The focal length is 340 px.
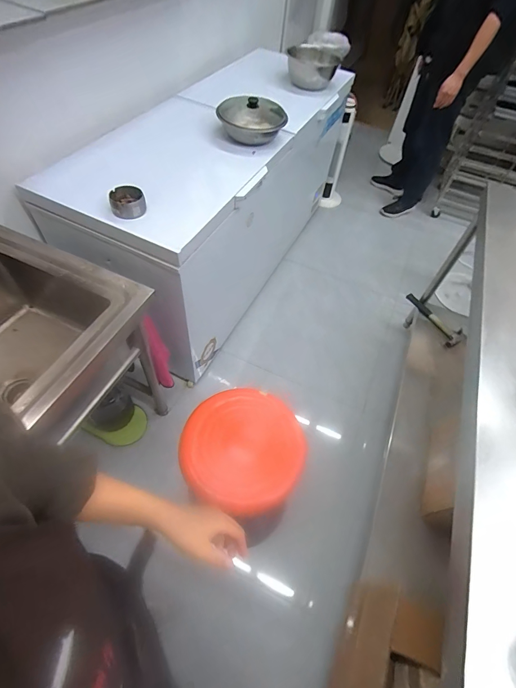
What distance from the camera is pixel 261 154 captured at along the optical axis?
1269mm

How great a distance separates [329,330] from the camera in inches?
76.56

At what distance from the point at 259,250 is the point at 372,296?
977 mm

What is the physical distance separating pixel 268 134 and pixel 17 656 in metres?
1.45

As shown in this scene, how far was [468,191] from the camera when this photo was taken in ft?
7.73

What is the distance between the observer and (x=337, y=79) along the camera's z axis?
168.9cm

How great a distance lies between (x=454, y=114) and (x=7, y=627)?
9.086 ft

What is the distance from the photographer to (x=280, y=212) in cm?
153.5

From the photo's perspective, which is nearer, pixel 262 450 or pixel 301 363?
pixel 262 450

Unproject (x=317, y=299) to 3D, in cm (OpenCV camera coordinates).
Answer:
(36.5, -27.5, 206.3)

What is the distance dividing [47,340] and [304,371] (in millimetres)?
1145

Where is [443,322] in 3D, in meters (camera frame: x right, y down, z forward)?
(0.894, -0.102, 1.616)

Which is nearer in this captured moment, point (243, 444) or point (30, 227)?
point (243, 444)

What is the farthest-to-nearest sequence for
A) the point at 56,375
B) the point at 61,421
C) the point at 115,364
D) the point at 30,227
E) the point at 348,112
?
the point at 348,112
the point at 30,227
the point at 115,364
the point at 61,421
the point at 56,375

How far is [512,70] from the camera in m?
1.84

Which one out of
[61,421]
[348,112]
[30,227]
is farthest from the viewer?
[348,112]

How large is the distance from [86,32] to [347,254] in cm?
174.8

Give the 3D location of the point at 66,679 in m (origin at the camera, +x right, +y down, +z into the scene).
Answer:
(-0.117, 0.206, 0.206)

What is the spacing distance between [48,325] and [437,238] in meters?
2.39

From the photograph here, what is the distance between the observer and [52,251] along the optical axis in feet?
2.85

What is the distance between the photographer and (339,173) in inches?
97.48

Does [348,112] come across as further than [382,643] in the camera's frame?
Yes

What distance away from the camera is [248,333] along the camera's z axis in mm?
1754
